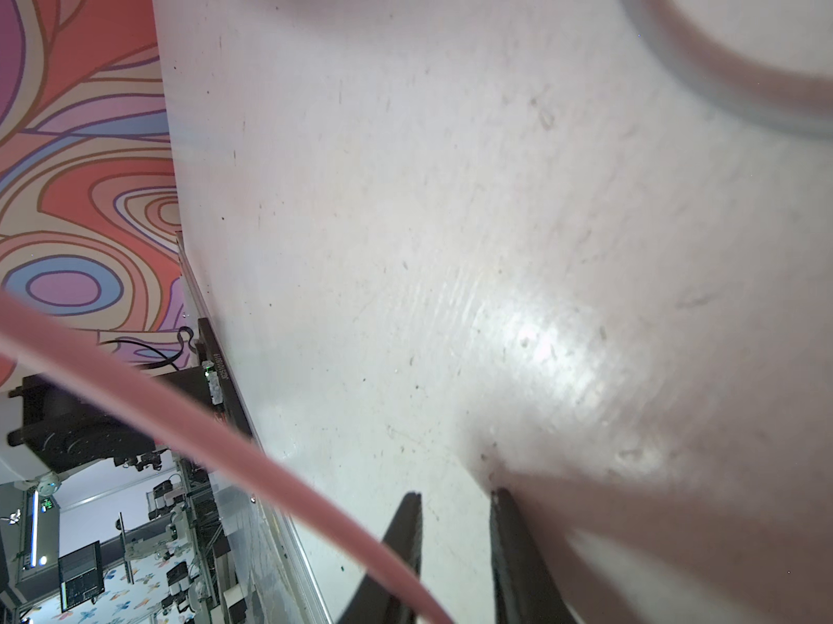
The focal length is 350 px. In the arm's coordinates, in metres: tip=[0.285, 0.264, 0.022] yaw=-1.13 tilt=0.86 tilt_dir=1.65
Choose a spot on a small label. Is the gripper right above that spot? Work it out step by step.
Small label: pixel (221, 372)
Where the gripper would land: (482, 488)
Gap right in the picture: about -0.402 m
Gap up in the picture: about -0.075 m, after correcting for the viewing angle (in raw pixels, the point is above the landing spot)
Picture right, in the arm's axes = (cos(yaw), sin(yaw)) = (cos(-1.13), sin(-1.13)) = (0.427, -0.904)
Picture up, in the arm's axes = (-sin(yaw), cos(yaw)) = (0.904, 0.427)
Move = gap right * picture right + gap up * picture up = -0.402 * (0.427, -0.904) + (-0.075) * (0.904, 0.427) = (-0.239, 0.331) m
Target = tip + move = (0.285, 0.264) + (-0.239, 0.331) = (0.046, 0.595) m
Distance to move = sqrt((-0.239)^2 + 0.331^2) = 0.408 m
Lined up (within 0.02 m)? 0.408 >= 0.02, so no
